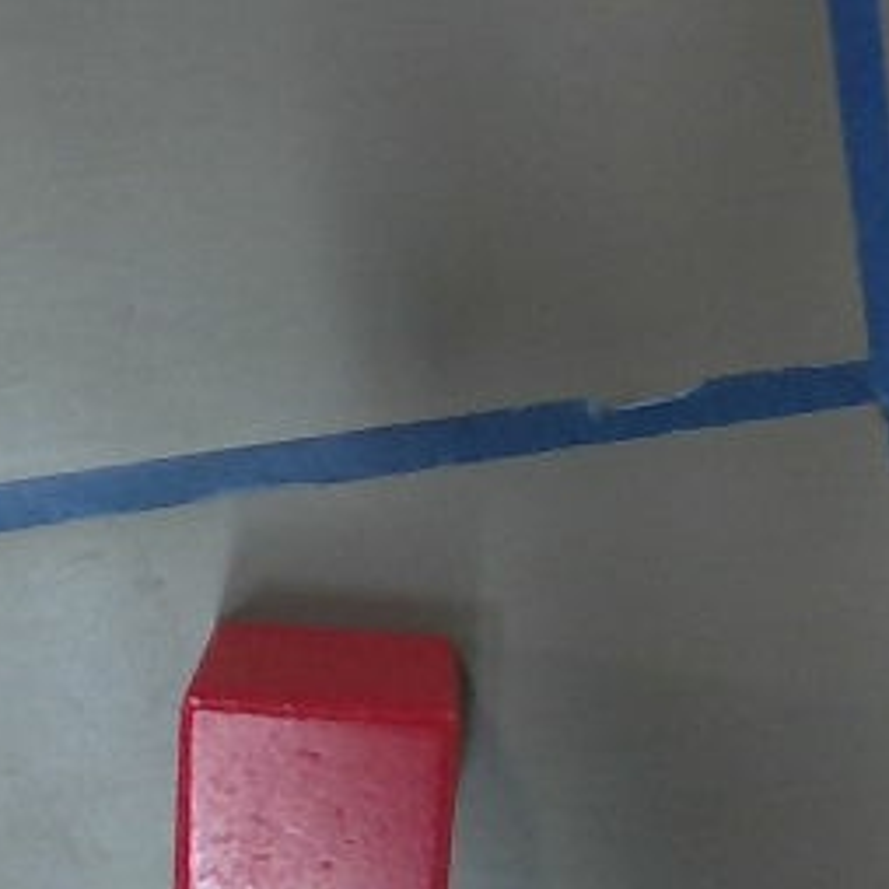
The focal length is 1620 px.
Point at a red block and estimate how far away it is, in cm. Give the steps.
Location: (316, 733)
Edge pixels: (181, 783), (453, 802)
Span in the image = √((453 - 181)² + (802 - 783)²) = 273 px
Actual span ≈ 4.8 cm
Depth = focal length · actual span / span in the image = 1620 · 4.8 / 273 = 28.5 cm
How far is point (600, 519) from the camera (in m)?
0.33
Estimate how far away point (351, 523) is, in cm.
33.2
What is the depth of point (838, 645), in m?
0.34
